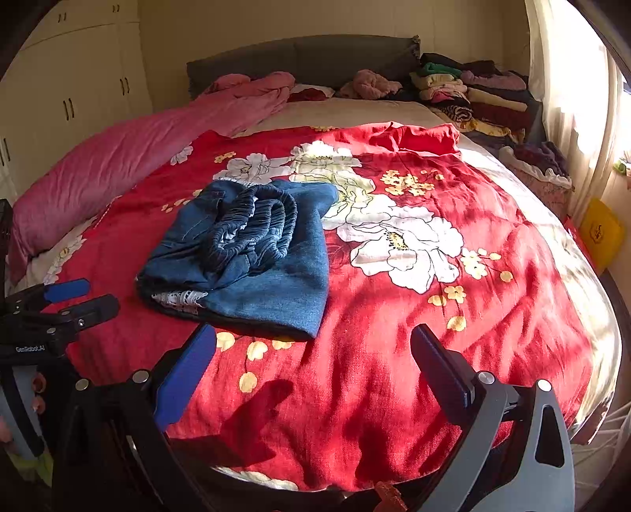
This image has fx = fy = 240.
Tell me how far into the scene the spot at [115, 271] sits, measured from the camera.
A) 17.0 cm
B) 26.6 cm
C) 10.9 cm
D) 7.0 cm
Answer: B
